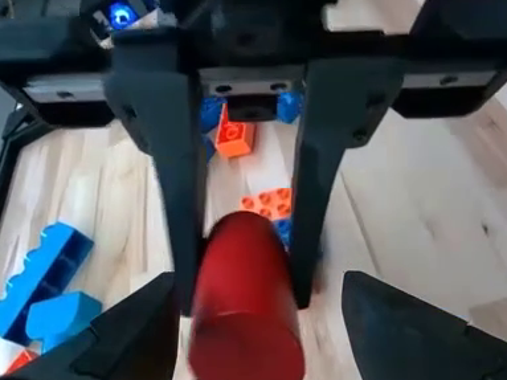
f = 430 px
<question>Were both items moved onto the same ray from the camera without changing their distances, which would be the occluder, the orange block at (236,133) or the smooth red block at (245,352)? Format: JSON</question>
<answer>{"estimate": "the smooth red block"}</answer>
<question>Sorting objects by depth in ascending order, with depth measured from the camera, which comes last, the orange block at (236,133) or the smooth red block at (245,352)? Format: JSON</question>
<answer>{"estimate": "the orange block"}</answer>
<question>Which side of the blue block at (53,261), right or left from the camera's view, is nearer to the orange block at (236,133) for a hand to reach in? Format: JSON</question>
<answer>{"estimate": "right"}</answer>
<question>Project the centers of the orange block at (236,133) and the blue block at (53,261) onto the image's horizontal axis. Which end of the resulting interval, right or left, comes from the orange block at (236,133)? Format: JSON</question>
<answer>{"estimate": "right"}</answer>
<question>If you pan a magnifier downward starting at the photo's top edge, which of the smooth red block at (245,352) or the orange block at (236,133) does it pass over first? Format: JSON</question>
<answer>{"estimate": "the orange block"}</answer>
